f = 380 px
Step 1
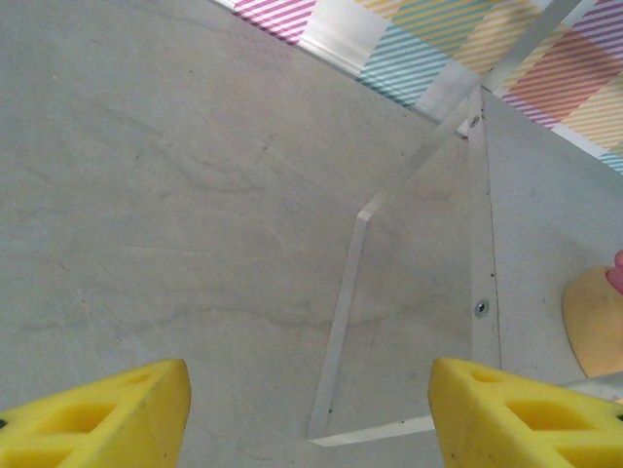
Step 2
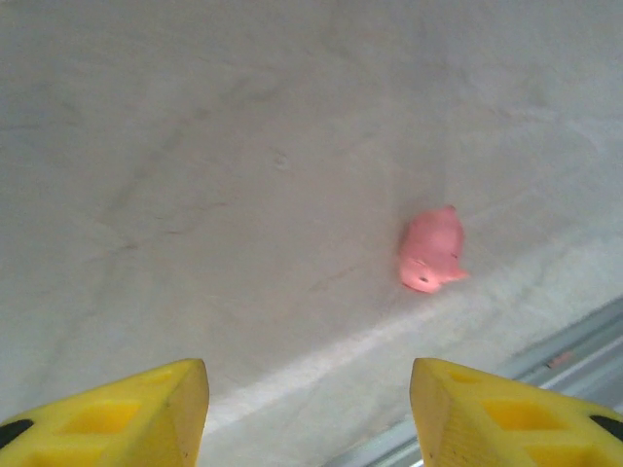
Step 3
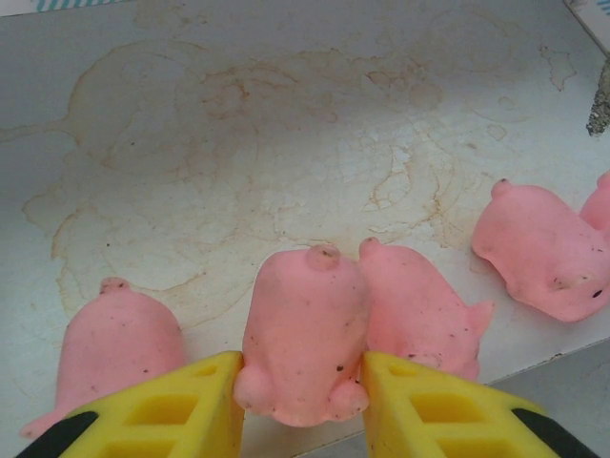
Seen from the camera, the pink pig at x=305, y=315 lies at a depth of 3in.
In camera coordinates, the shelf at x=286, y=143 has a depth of 6in.
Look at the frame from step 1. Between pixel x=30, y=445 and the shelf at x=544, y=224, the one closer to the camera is pixel x=30, y=445.
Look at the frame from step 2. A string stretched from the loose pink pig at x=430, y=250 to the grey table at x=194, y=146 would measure 5in.
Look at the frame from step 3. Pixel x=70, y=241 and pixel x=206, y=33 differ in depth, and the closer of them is pixel x=70, y=241.
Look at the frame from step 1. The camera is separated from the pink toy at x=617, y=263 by 6in.
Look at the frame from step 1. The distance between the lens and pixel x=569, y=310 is 6in.
